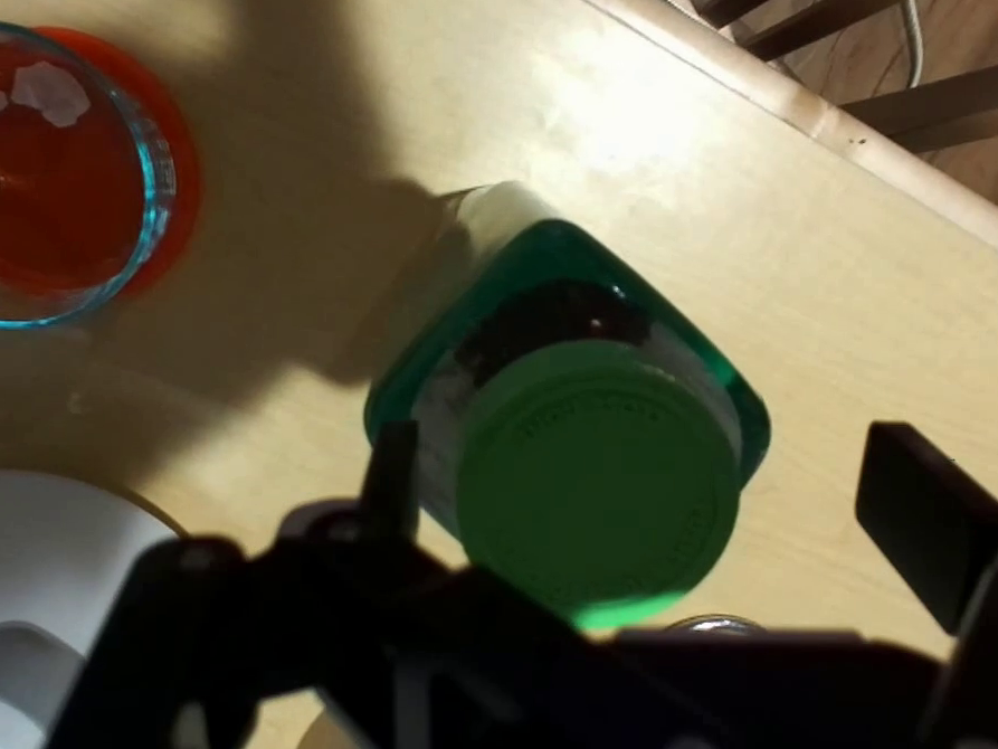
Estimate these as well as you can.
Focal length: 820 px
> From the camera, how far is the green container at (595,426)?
Approximately 15.4 centimeters
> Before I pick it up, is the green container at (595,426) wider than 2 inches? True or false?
True
